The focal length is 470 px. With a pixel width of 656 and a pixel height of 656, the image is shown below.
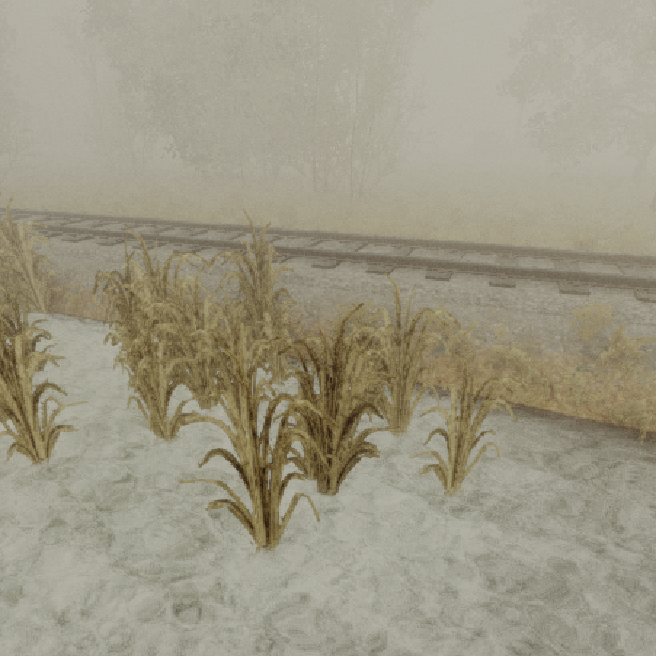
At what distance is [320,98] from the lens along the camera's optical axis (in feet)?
58.2

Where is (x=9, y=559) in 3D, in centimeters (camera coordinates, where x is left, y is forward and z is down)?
(258, 349, 187)

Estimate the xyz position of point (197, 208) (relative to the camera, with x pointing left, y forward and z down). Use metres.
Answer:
(4.36, 15.89, -3.86)

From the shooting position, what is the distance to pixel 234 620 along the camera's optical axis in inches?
119

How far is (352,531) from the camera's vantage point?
3794 mm

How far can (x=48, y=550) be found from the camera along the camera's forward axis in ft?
11.7

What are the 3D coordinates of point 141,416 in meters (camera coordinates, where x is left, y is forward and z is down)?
(2.26, 5.49, 1.09)

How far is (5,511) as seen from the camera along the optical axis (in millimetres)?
3995

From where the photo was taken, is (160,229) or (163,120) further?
(163,120)

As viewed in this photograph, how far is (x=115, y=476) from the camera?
446cm

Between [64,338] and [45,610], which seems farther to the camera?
[64,338]

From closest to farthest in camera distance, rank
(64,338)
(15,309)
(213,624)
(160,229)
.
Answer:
(213,624) < (15,309) < (64,338) < (160,229)

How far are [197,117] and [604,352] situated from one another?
23.3 meters

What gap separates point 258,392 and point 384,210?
46.7 ft

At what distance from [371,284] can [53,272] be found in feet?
17.9

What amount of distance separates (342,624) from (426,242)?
769 centimetres

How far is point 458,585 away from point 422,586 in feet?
0.90

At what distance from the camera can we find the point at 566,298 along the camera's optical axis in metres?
6.90

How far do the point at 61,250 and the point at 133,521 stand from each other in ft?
25.8

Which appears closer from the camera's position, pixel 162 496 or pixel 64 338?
pixel 162 496

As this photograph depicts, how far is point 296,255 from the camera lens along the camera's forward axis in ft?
29.2

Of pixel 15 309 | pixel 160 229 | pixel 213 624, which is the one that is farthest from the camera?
pixel 160 229

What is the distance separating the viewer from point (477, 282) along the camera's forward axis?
24.8ft
